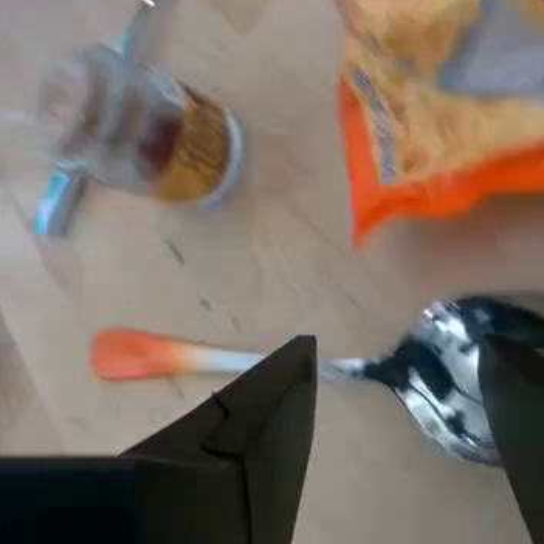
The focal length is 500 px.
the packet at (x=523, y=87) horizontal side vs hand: Right
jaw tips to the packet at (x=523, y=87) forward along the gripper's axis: 0.017 meters
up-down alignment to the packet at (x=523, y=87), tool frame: 0.054 meters up
